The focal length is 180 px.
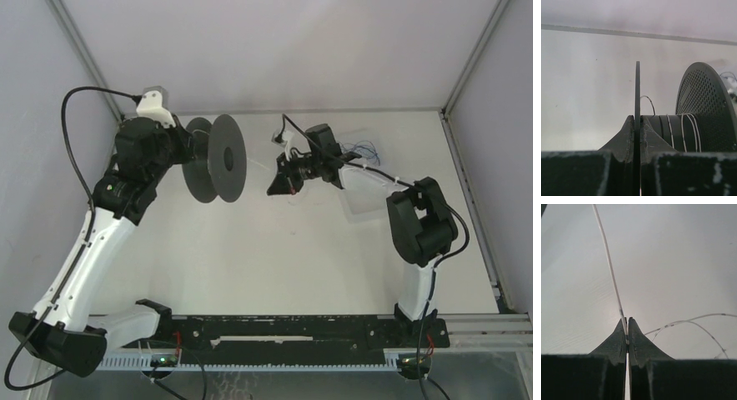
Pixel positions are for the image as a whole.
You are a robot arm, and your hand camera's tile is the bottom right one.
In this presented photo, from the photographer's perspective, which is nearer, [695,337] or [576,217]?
[695,337]

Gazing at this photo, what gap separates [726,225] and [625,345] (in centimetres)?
22.9

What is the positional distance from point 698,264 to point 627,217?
157mm

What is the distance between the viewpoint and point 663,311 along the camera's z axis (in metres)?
0.259

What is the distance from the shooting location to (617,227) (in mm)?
319

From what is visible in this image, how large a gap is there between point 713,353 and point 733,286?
87 millimetres

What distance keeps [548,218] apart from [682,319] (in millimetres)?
409

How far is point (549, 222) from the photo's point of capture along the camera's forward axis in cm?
41.9

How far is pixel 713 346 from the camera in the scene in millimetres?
224

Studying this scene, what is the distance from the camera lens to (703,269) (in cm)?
24.2

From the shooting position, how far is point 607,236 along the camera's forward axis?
0.328 meters

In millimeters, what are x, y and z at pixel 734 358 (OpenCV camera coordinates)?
(116, 69, 219)

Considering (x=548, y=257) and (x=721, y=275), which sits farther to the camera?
(x=548, y=257)

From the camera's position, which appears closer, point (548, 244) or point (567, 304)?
point (567, 304)

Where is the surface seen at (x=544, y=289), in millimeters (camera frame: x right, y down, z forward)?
(-218, -28, 391)

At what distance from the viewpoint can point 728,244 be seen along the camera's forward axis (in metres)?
0.233

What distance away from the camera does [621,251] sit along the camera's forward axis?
308mm
